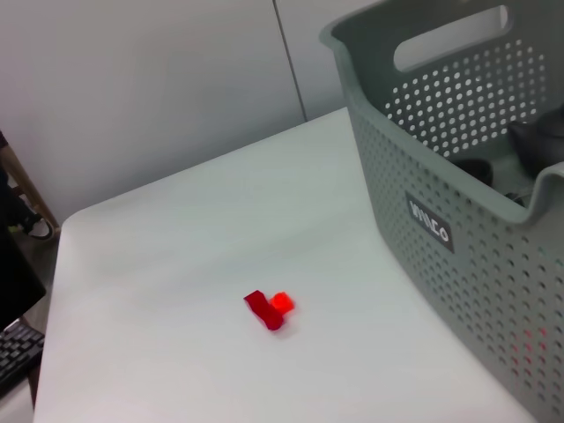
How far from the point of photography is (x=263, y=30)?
72.8 centimetres

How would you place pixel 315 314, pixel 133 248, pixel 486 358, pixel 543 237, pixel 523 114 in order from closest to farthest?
pixel 543 237 → pixel 486 358 → pixel 315 314 → pixel 523 114 → pixel 133 248

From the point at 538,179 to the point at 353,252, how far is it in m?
0.296

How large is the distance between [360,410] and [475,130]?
29.3 cm

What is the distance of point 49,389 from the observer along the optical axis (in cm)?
46.1

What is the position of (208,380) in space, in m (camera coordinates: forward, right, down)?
(0.416, -0.061, 0.128)

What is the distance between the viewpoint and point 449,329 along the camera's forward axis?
38.8cm

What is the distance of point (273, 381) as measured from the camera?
1.302 feet

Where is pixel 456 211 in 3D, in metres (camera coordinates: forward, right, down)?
(0.284, 0.090, -0.002)

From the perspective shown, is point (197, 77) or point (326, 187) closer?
point (326, 187)

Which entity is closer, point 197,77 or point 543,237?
point 543,237

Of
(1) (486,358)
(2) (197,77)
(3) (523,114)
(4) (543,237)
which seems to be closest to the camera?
(4) (543,237)

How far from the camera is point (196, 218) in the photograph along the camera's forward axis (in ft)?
2.054

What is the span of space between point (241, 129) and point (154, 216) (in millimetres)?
206

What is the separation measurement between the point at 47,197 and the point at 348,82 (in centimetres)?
56.1

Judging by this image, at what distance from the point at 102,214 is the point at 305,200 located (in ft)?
0.939

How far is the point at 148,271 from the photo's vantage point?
22.17 inches

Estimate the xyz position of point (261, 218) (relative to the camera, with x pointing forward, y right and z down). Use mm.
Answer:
(583, -29, 4)

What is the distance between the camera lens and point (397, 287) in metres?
0.437

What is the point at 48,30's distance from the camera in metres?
0.662

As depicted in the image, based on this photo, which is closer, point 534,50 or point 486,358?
point 486,358

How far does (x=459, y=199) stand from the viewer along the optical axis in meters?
0.277

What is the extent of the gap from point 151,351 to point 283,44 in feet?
1.528
